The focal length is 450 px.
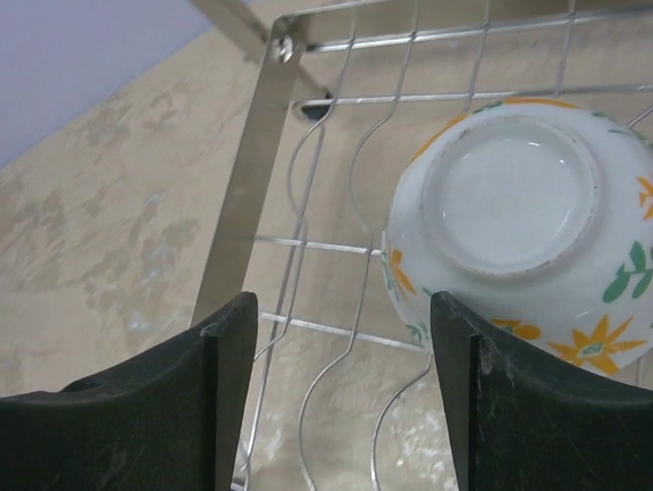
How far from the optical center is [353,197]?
281mm

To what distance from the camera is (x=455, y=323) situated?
0.114 m

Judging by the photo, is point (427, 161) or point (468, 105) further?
point (468, 105)

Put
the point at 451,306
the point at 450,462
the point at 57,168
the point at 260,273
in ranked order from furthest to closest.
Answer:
the point at 57,168 → the point at 260,273 → the point at 450,462 → the point at 451,306

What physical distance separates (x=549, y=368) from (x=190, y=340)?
75 mm

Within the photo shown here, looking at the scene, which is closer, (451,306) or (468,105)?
(451,306)

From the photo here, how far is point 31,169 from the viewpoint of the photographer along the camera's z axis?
47.9 centimetres

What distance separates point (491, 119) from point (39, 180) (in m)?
0.478

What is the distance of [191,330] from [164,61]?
382 mm

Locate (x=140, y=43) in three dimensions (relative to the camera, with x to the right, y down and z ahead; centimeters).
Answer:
(-16.6, -18.0, 40.6)

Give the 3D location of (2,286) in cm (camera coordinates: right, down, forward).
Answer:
(-31.5, 4.1, 44.4)

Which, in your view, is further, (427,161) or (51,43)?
(51,43)

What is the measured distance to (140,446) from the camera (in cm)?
6.6

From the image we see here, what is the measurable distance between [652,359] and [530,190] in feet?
0.405

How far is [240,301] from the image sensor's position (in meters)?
0.133

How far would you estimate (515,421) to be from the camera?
2.86 inches

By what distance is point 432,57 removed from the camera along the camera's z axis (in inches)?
11.18

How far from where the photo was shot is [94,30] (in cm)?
39.0

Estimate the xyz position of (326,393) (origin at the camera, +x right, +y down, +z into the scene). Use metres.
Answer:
(0.000, 0.086, 0.256)

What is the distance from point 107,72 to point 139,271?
0.204m

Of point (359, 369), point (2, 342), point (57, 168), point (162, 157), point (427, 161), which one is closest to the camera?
point (427, 161)

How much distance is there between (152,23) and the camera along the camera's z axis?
391 mm

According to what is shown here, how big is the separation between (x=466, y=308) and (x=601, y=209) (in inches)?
1.78
